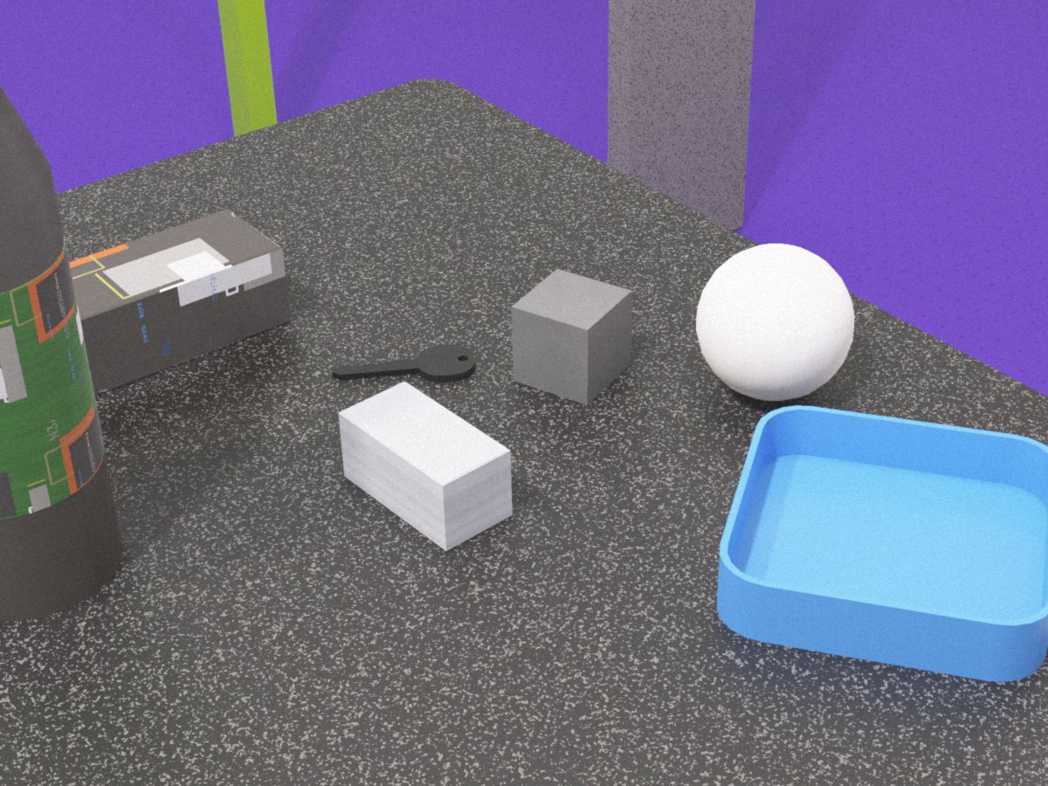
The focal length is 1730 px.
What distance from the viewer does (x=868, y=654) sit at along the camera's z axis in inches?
20.40

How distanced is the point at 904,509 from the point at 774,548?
0.050 m

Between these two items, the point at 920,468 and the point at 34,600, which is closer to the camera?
the point at 34,600

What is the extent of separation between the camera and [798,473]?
1.946 ft

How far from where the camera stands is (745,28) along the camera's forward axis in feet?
6.133

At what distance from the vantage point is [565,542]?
22.41 inches

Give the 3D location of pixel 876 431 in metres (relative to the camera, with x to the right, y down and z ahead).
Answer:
(0.120, 0.013, 0.589)

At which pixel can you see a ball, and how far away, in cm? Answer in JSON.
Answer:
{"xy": [775, 322], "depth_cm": 59.9}

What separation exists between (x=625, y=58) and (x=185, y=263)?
47.12 inches

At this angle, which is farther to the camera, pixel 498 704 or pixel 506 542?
pixel 506 542

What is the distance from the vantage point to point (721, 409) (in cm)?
63.2

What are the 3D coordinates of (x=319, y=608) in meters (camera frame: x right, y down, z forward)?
(-0.064, 0.068, 0.544)

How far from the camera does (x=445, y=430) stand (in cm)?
57.6

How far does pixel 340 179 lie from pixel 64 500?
0.301 meters

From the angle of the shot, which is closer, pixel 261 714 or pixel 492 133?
pixel 261 714

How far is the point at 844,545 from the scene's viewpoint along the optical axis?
56.0 centimetres

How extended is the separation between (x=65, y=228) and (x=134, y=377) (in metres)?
0.136

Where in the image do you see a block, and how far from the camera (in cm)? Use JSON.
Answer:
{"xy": [426, 465], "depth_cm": 56.0}

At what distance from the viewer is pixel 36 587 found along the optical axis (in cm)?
53.7
